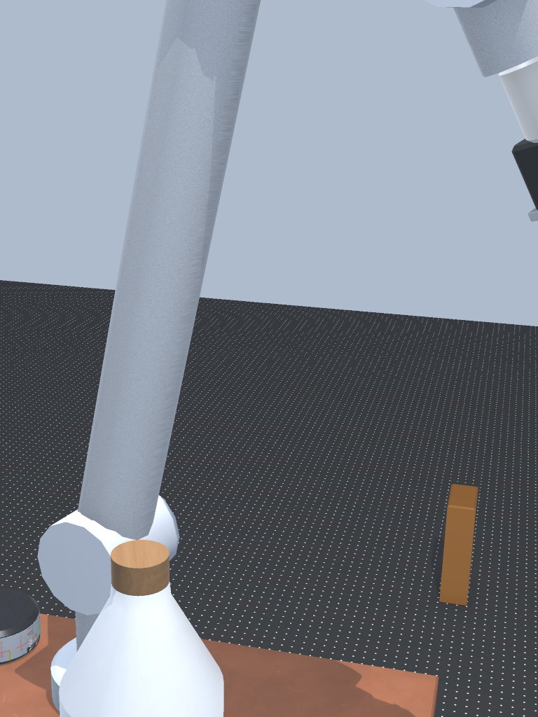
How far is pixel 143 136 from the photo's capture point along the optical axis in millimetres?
744

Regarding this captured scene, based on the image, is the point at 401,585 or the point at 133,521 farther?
the point at 401,585

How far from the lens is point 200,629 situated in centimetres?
256.1

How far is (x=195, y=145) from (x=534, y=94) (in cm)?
24.5

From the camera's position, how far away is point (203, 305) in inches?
208.80

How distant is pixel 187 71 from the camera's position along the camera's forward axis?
2.313 ft

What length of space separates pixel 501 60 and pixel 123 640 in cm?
36.2

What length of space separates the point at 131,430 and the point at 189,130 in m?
0.236

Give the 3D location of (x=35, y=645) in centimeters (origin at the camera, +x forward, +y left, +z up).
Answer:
(100.1, 21.9, -27.0)

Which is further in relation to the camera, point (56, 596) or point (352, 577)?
point (352, 577)

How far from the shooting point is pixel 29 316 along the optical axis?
5.043 metres

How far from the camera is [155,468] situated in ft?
2.768

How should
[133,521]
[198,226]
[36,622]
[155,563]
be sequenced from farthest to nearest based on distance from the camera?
[36,622]
[133,521]
[198,226]
[155,563]

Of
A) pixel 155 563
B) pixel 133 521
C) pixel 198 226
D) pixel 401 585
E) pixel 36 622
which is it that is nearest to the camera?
pixel 155 563

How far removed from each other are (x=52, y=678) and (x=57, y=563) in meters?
0.115

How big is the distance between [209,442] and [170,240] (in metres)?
2.921

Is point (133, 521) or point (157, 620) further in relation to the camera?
point (133, 521)

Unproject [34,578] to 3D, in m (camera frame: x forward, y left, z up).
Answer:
(2.765, 0.608, -0.571)

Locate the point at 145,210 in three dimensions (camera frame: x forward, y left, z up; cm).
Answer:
(75.0, 8.7, 10.4)

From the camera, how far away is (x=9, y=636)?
0.970m

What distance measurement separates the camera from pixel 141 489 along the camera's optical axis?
84.4 cm

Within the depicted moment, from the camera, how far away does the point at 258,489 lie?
10.856 ft

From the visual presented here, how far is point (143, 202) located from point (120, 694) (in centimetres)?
35.2
